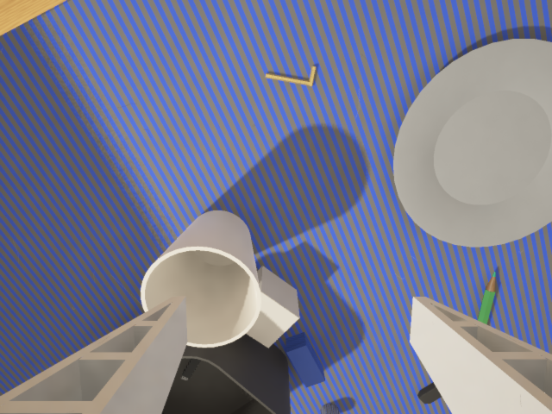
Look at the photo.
<question>In this photo, does the cup at <209, 279> lie less than 20 cm from the point the shot was taken from?
(A) No
(B) Yes</question>
<answer>A</answer>
<question>Which sits in front relative to the camera, the block at <274, 308> or the plug at <190, 368>?
(A) the plug
(B) the block</question>
<answer>B</answer>
<question>How much deeper does the pencil at <487, 300> sit in the image than the spot at <433, 78>?
(A) 57 cm
(B) 9 cm
(C) 16 cm
(D) 31 cm</question>
<answer>B</answer>
